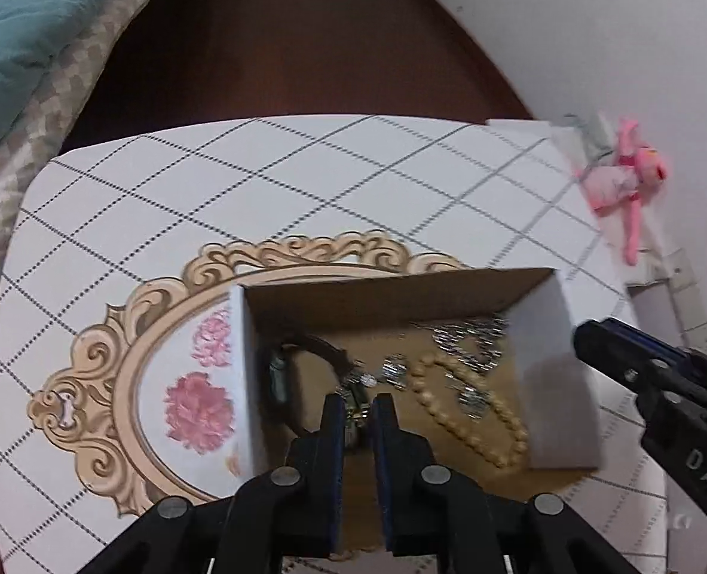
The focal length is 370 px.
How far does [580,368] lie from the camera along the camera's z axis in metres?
0.170

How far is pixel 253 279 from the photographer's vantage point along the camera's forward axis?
234mm

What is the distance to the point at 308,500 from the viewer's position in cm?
6.9

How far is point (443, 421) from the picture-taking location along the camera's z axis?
0.686 feet

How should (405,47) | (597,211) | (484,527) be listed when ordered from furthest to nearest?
(405,47) → (597,211) → (484,527)

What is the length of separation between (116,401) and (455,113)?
1.164 meters

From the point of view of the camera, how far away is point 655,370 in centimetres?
9.7

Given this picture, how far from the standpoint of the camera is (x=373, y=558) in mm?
173

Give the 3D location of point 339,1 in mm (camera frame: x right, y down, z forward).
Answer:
(-67, -1316, 1308)

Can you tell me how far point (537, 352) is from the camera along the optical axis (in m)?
0.208

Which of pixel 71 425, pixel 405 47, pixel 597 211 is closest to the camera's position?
pixel 71 425

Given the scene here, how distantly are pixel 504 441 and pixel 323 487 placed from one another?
184mm

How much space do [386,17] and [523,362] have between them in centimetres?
163.1

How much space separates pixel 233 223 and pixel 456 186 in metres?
0.182

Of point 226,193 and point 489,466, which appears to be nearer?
point 489,466

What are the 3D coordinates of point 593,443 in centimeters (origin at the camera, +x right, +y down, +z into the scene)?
(12.9, 8.1, 15.2)

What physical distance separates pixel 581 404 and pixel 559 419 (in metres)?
0.022

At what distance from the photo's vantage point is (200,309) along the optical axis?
0.723ft

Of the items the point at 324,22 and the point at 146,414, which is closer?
the point at 146,414

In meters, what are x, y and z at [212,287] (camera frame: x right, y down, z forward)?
(-0.092, -0.001, 0.228)

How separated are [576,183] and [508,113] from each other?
0.938 metres

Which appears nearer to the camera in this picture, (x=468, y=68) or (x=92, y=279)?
(x=92, y=279)

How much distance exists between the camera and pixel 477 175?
305 mm
